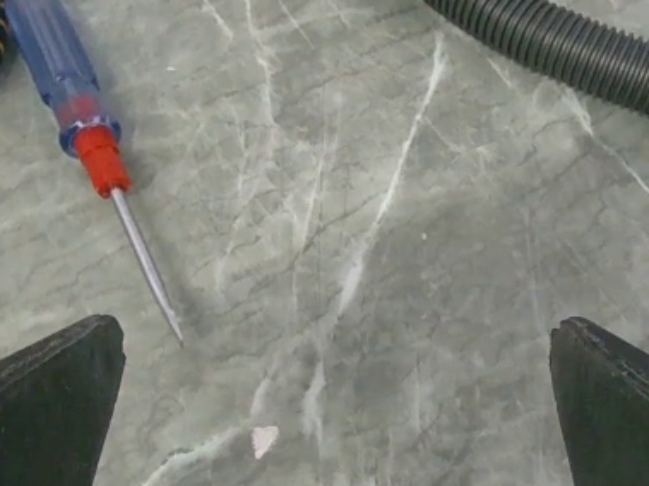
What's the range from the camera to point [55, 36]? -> 272 mm.
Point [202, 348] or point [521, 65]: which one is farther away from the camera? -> Point [521, 65].
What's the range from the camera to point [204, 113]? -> 272 mm.
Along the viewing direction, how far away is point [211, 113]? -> 272 mm.
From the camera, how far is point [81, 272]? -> 243 mm.
